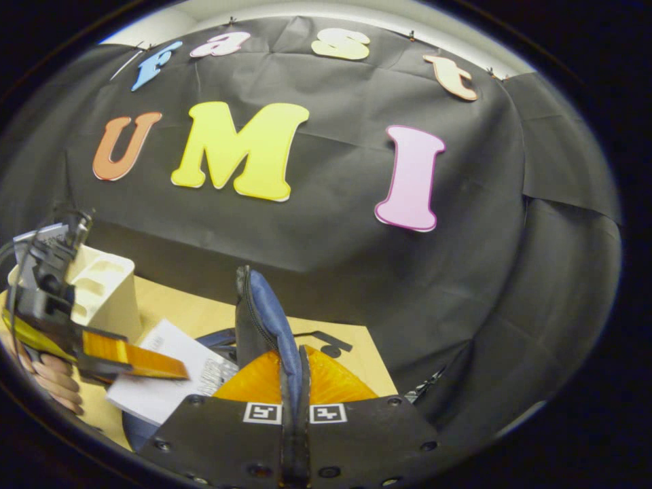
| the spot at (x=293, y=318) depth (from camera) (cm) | 61.6 |
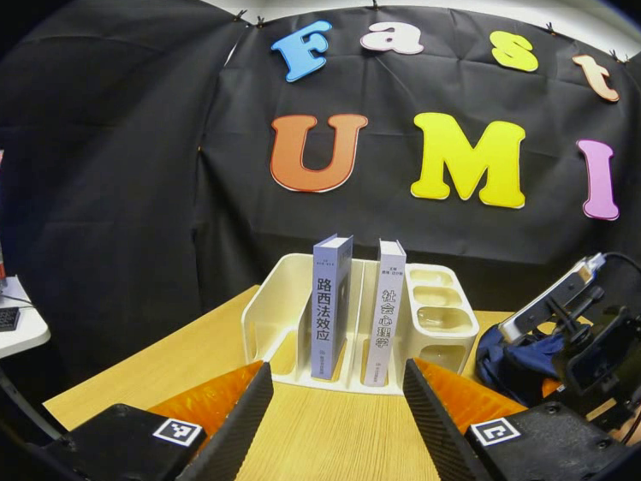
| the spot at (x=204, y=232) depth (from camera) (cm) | 86.0 |
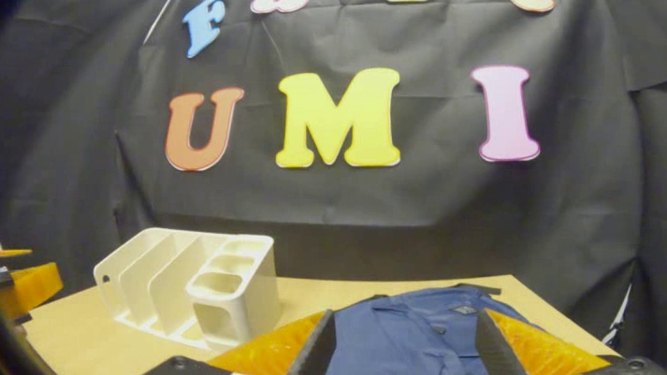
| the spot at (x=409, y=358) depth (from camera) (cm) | 34.5 |
